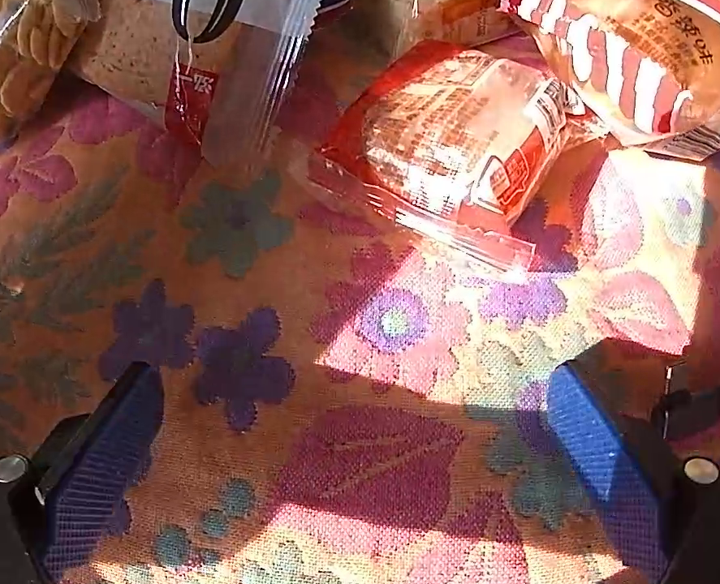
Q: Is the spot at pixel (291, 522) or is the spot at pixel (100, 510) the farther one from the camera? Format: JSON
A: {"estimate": "spot at pixel (291, 522)"}
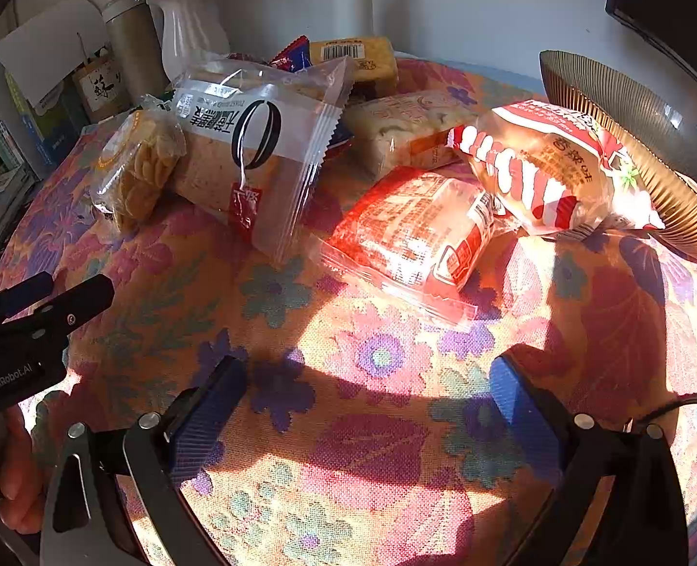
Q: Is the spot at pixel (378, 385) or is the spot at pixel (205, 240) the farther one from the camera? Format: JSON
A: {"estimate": "spot at pixel (205, 240)"}
